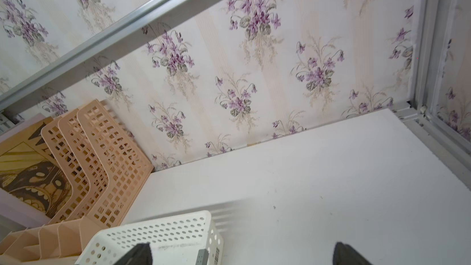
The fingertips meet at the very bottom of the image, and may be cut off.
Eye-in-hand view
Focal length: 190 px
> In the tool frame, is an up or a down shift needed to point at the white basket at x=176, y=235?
Down
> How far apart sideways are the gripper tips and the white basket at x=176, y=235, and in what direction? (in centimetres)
Left by 13.2 centimetres
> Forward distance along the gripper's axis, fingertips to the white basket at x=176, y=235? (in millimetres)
Approximately 219 millimetres
